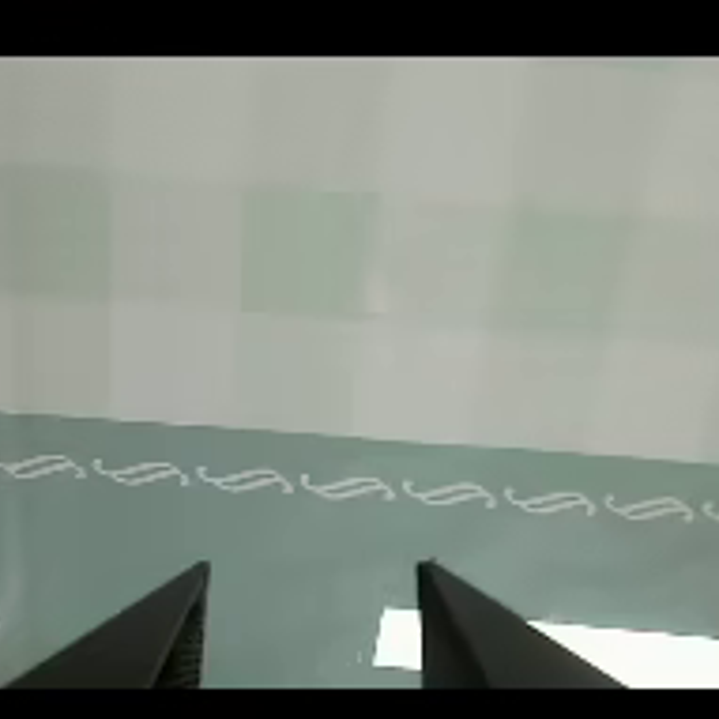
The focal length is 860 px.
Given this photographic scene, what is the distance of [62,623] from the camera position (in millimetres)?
317

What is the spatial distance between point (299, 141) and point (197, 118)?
3.1 cm

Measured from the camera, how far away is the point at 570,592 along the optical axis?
0.331 metres

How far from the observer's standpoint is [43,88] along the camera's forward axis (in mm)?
255

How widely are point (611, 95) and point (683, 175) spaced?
3.5 cm

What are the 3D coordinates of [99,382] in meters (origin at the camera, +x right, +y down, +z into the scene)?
(-0.088, 0.008, 0.288)

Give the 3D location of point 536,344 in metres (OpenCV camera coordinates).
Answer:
(0.059, -0.005, 0.295)

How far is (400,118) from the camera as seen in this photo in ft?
0.875

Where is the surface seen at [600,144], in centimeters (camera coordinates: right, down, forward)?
(7.3, -6.5, 27.5)

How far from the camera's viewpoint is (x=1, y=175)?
26.2cm

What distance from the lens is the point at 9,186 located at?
10.38 inches

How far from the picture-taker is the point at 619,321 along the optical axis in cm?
29.5

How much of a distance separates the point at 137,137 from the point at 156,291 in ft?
0.157

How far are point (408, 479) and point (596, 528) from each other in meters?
0.074

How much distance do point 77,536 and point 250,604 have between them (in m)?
0.070

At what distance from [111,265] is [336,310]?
7.4 cm

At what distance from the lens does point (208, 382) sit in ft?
0.954

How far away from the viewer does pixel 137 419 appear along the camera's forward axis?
0.294m
